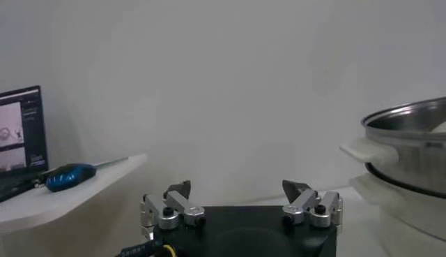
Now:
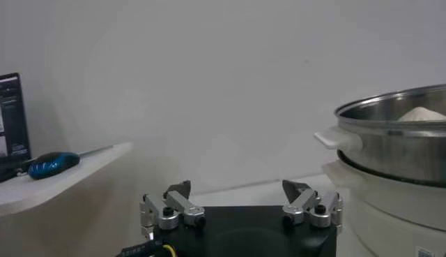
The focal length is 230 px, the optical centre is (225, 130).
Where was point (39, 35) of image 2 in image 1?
[60, 49]
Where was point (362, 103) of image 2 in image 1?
[391, 112]
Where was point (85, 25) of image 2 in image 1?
[103, 38]
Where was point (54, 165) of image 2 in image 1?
[71, 177]
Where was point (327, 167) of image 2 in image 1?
[356, 180]
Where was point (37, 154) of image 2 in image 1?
[54, 165]
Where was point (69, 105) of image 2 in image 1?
[86, 116]
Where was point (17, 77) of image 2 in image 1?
[38, 90]
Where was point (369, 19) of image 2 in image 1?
[391, 25]
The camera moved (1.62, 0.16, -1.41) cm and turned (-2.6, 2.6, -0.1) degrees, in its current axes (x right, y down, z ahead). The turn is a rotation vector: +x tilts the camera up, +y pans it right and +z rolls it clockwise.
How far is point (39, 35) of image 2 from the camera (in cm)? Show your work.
Same point in image 1: (60, 49)
Lens distortion: small
Without the rotation = (60, 49) rotated by (2.6, -2.6, 0.1) degrees = (41, 34)
Disparity in x = 41 - 39 = 2 px, too small to triangulate
Depth ~ 64.4 cm
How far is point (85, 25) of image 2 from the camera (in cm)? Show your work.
Same point in image 1: (103, 38)
Lens distortion: small
Without the rotation = (103, 38) rotated by (2.6, -2.6, 0.1) degrees = (87, 23)
Disparity in x = 87 - 85 = 2 px, too small to triangulate
Depth ~ 63.1 cm
